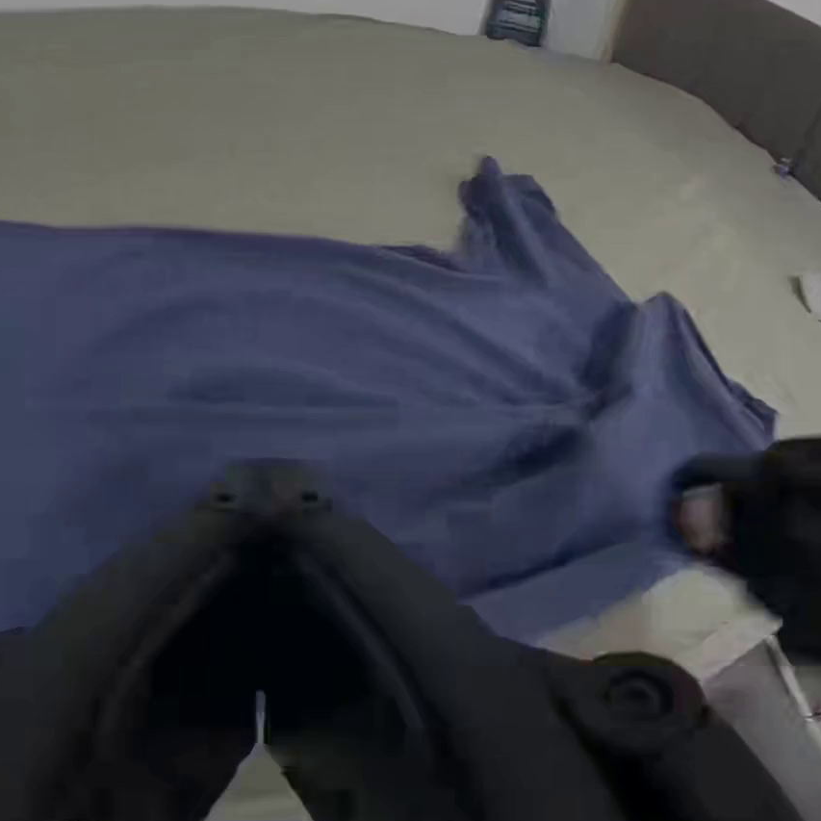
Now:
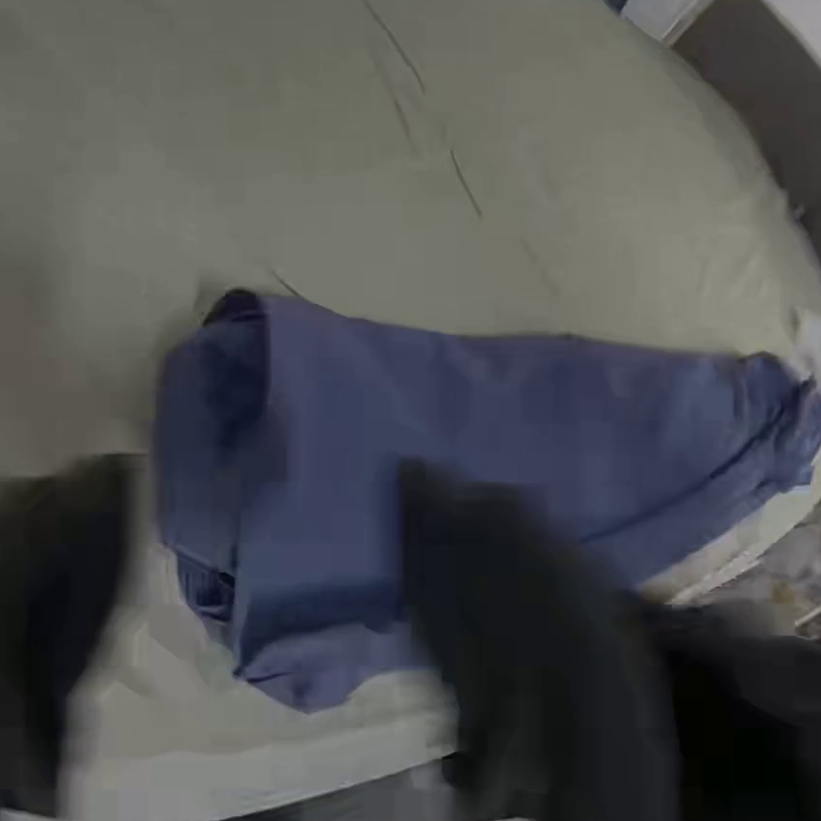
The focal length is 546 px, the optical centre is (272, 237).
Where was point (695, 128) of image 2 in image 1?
[620, 129]
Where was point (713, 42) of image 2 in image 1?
[643, 33]
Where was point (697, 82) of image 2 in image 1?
[635, 82]
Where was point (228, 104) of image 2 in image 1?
out of view
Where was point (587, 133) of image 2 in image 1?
[382, 188]
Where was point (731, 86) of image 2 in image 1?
[677, 68]
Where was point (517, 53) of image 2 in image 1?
[296, 137]
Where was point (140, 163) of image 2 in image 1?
out of view
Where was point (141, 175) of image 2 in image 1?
out of view
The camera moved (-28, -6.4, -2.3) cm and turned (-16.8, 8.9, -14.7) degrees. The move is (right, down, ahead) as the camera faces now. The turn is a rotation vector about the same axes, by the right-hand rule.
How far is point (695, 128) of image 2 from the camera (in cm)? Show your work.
Match in image 1: (620, 129)
Lens distortion: too large to triangulate
Estimated depth: about 79.4 cm
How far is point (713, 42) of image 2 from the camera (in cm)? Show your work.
Match in image 1: (643, 33)
Lens distortion: too large to triangulate
Estimated depth: about 106.1 cm
